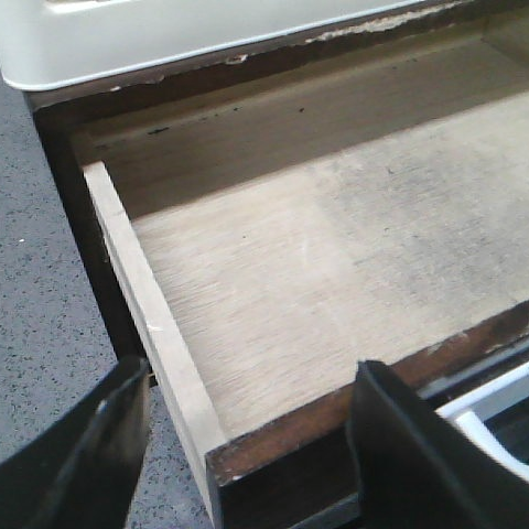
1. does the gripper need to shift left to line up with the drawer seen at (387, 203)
no
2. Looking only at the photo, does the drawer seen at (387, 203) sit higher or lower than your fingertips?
higher
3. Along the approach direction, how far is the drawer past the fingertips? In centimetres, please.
18.6
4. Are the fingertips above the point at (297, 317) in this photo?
no
